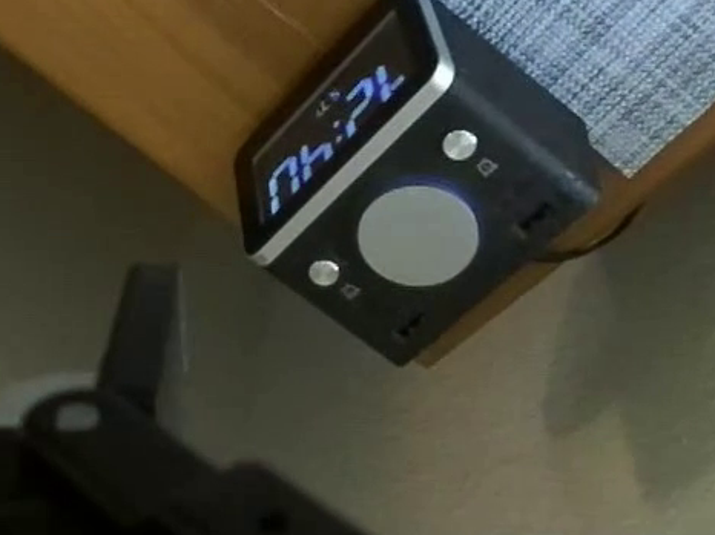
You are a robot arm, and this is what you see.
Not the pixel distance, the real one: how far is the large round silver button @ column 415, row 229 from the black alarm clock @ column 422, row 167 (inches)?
0.8 in
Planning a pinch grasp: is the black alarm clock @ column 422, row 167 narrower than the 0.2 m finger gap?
yes
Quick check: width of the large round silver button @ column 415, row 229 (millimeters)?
38 mm
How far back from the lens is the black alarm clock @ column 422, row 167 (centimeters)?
35.2 cm
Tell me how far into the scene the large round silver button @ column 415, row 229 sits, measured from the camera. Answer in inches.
14.1 in
